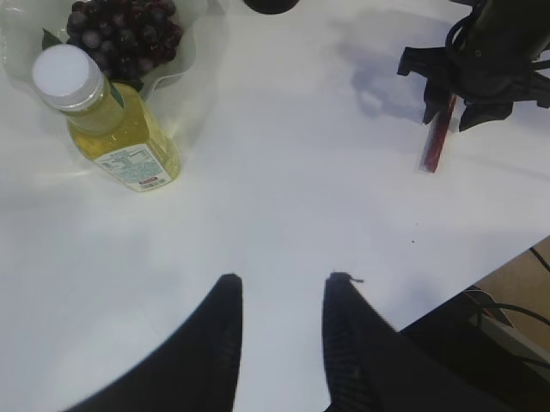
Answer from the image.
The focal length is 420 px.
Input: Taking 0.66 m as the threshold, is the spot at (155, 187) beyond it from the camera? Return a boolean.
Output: False
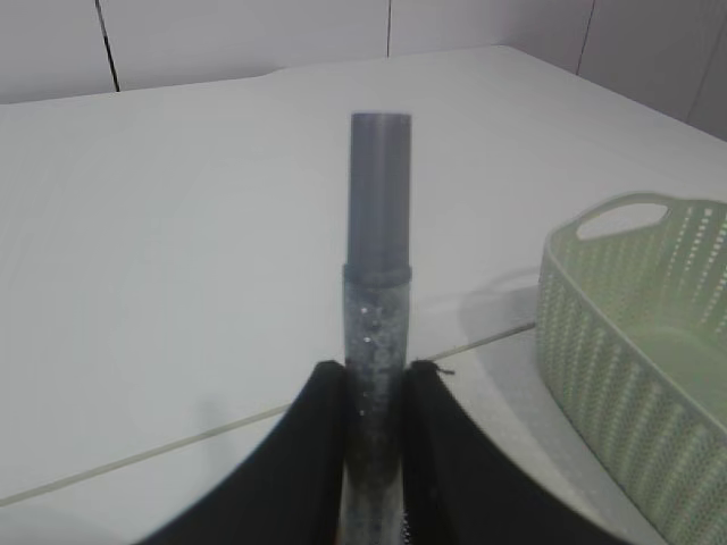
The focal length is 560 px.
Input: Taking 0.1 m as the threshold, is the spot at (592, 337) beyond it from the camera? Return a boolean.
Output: True
